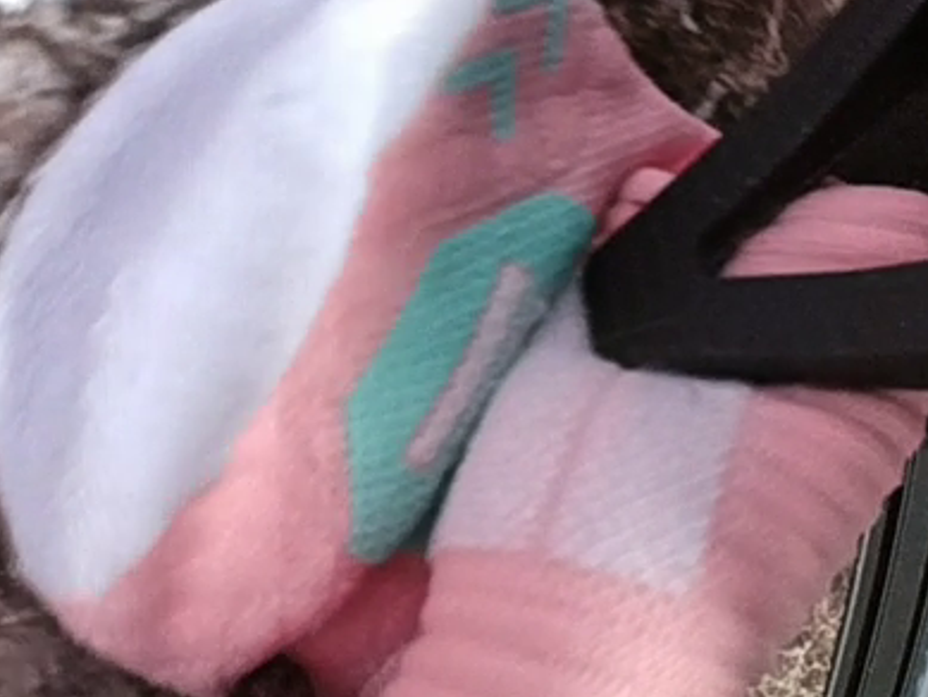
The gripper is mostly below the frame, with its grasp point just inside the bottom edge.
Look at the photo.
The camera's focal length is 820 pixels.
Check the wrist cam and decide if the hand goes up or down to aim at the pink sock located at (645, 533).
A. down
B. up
B. up

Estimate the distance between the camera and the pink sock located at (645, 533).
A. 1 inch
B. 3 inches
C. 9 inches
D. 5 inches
B. 3 inches

